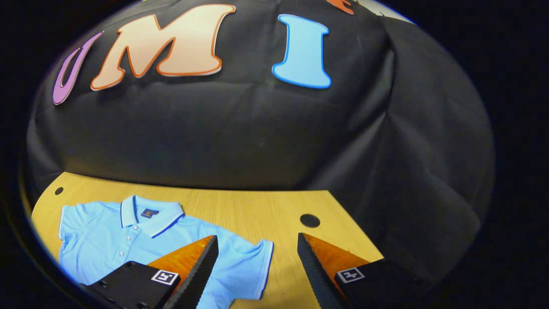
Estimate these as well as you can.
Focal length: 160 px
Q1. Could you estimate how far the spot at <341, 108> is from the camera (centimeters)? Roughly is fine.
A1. 44 centimeters

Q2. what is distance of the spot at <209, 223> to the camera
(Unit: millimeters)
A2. 283 millimeters

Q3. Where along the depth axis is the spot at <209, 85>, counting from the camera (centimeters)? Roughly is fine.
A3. 30 centimeters

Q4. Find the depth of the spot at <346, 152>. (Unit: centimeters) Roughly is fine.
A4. 54 centimeters

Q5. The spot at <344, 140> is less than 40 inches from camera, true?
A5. Yes

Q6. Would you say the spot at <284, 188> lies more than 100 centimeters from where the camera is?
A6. No

